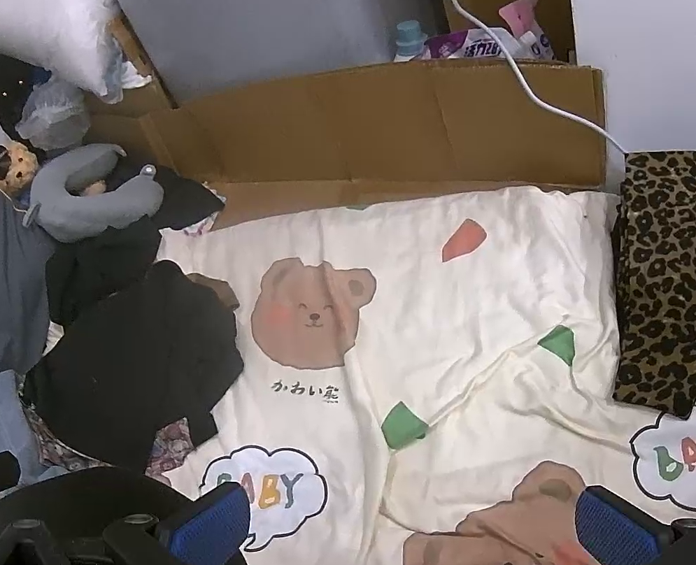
distance from camera to pixel (280, 347)?
Answer: Looks like 73.3cm.
Which is the far one, pixel (85, 428) or pixel (394, 1)?
Answer: Farther: pixel (394, 1)
Checking: how far is pixel (354, 61) from my camera right now?
Answer: Looks like 82.0cm.
Distance of pixel (280, 347) relative to pixel (394, 1)?
Answer: That's roughly 62.0cm.
what is distance between pixel (305, 317) and pixel (85, 428)
Answer: About 37.1cm, straight-line.
Estimate how far from the lens pixel (305, 317) is.
Answer: 74.7cm or so.
In this picture, how far from the camera is pixel (454, 173)?
Answer: Estimated at 83.3cm.
What distance is pixel (285, 342) from the camera at?
Answer: 73.5cm from the camera.
